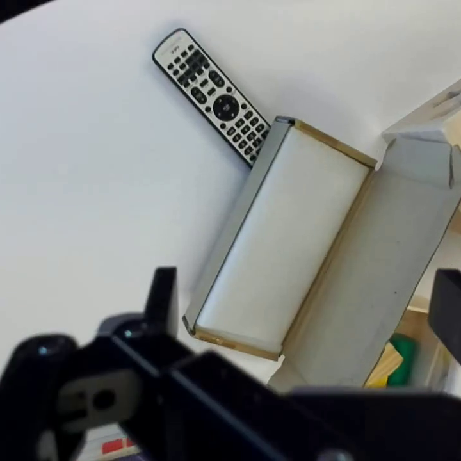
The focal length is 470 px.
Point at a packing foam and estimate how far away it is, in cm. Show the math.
Position in the image: (285, 240)
Endpoints: (234, 341), (330, 147)
Apparent size = sqrt((330 - 234)^2 + (341 - 147)^2) = 216 px
Real size ≈ 24.6 cm
Distance = focal length * real size / apparent size = 470 * 24.6 / 216 = 53.5 cm
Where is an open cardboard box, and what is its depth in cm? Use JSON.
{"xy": [377, 255], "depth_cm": 49.9}
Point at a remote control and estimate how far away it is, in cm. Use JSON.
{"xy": [218, 102], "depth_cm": 53.8}
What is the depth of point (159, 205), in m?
0.568
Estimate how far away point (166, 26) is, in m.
0.536
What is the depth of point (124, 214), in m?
0.568
